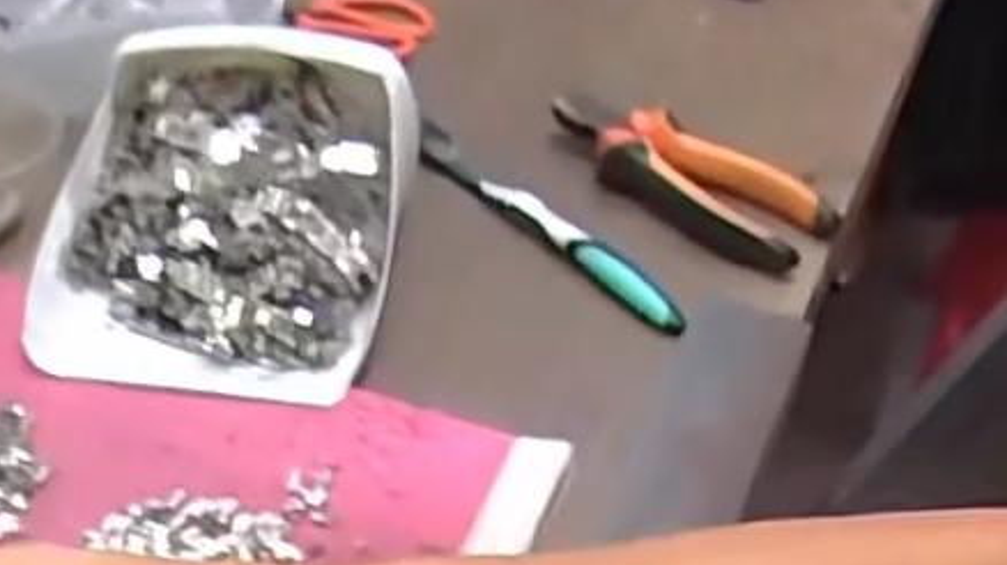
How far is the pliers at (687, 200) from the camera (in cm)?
67.0
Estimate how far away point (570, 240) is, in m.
0.645
